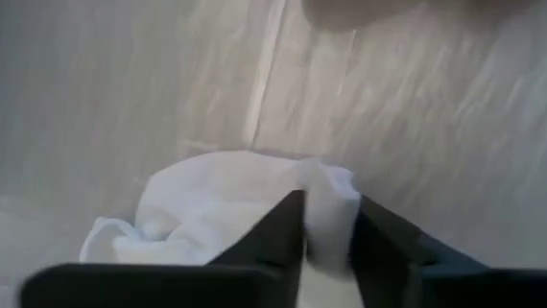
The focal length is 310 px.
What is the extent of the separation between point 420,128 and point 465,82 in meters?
0.03

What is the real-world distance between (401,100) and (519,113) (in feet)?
0.15

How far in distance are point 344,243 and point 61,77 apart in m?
0.17

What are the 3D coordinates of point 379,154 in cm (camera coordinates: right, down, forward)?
(4.5, 0.0, 13.1)

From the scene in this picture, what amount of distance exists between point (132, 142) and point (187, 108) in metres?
0.04

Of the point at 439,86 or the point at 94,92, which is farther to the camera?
the point at 94,92

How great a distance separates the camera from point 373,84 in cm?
13.0

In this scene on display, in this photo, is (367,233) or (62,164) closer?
(367,233)

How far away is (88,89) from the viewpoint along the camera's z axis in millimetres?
167

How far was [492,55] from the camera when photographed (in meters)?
0.12

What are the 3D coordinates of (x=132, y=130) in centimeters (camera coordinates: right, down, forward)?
(-7.1, -1.2, 16.0)

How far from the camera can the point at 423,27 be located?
12.4cm

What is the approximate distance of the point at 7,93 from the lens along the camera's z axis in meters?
0.18

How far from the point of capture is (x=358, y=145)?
0.13 m

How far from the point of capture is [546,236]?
0.382 ft

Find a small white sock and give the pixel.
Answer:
[217, 198]

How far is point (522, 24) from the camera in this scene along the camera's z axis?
0.12 meters

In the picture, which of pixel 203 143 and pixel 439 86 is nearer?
pixel 439 86
